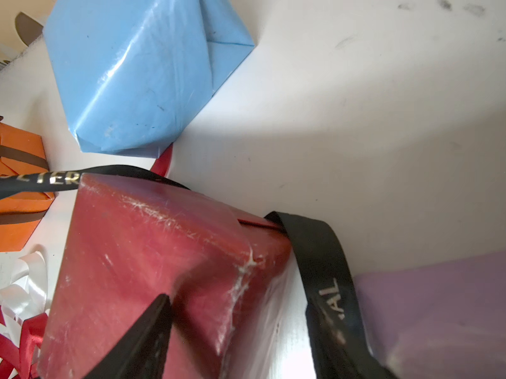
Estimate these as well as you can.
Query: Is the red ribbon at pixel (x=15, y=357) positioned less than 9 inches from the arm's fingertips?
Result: No
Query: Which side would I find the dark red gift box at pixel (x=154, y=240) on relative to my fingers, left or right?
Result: left
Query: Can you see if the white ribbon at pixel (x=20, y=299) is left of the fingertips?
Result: Yes
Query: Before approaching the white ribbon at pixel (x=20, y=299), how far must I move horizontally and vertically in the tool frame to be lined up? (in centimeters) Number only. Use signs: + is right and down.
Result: [-32.7, 19.6]
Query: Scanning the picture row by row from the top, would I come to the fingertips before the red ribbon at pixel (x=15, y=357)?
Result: Yes
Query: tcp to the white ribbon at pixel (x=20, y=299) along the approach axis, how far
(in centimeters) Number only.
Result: 14.8
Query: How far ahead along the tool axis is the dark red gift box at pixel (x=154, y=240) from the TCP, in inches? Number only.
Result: 0.7
